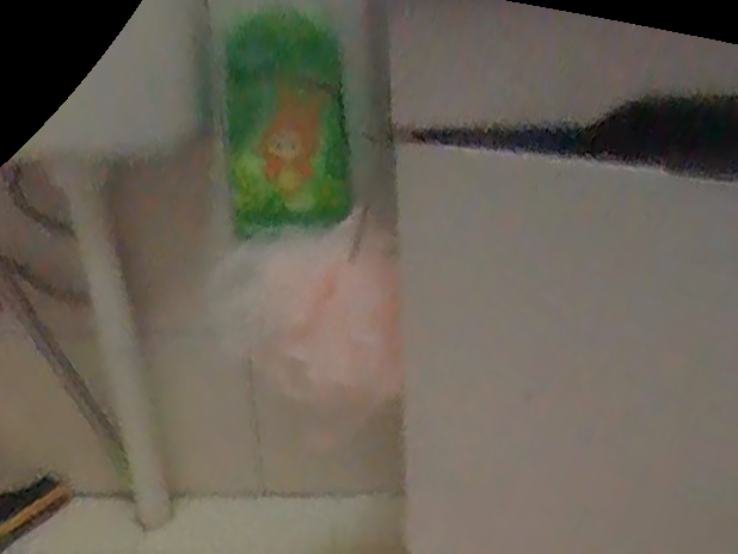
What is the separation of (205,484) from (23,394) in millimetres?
287

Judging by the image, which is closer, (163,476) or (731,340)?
(731,340)

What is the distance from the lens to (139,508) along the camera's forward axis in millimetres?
1097

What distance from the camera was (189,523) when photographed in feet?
3.44

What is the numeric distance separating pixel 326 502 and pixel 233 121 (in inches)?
22.82

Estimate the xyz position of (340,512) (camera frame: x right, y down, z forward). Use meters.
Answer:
(-0.042, 0.352, 1.089)

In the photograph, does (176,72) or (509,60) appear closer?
(509,60)

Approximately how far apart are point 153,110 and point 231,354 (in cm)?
32.4

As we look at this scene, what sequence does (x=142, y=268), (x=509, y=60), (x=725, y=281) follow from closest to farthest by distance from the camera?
(x=725, y=281) < (x=509, y=60) < (x=142, y=268)

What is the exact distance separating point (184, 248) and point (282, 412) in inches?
10.39

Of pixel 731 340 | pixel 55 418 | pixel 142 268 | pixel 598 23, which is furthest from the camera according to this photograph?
pixel 55 418

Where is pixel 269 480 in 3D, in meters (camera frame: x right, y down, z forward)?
(-0.148, 0.301, 1.081)

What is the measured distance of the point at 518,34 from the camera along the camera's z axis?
411 millimetres

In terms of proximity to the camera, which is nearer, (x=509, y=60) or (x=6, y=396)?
(x=509, y=60)

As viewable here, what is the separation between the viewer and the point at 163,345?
3.195ft

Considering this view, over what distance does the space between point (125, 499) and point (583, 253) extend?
885 mm

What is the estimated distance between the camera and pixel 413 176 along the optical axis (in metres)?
0.57

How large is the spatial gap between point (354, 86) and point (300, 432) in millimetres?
489

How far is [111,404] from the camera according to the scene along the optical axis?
102.6 centimetres

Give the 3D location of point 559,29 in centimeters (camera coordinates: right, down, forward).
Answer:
(9.2, -12.0, 35.4)

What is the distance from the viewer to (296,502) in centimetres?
109.3

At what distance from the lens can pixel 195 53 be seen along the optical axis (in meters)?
0.83

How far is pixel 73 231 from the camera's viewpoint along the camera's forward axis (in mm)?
906
